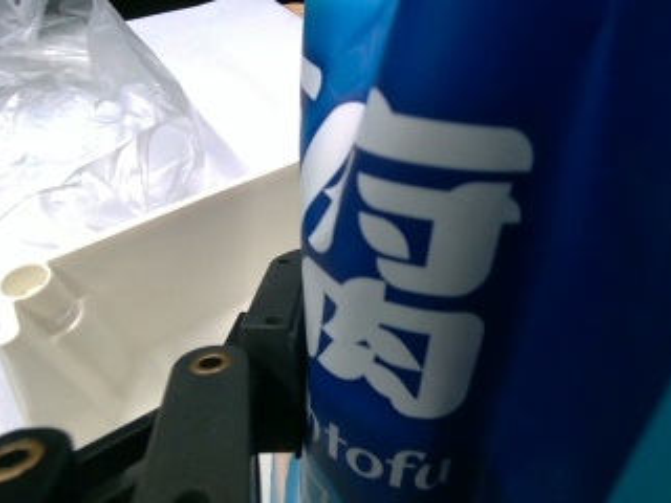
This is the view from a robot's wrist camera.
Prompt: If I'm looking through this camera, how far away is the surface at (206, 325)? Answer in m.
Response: From the viewpoint of this photo, the surface at (206, 325) is 0.249 m away.

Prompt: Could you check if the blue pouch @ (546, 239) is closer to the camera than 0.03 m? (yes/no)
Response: No

